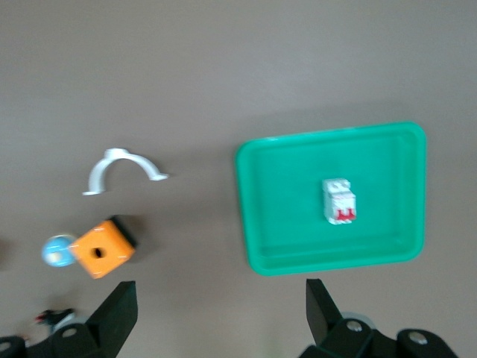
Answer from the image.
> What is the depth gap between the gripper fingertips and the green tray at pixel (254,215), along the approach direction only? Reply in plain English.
377 millimeters ahead.
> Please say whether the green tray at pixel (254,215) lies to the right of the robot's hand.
Yes.
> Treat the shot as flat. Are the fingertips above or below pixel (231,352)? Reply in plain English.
In the shot, the fingertips are above pixel (231,352).
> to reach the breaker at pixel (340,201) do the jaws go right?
Yes.
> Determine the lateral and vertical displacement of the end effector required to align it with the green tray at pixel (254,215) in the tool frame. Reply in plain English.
Move the gripper 41 millimeters to the right and 52 millimeters down.
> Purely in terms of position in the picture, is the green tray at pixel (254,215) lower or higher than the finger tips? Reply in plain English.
The green tray at pixel (254,215) is higher in the picture.
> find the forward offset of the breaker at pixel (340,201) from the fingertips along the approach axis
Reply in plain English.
316 millimeters from the fingertips.
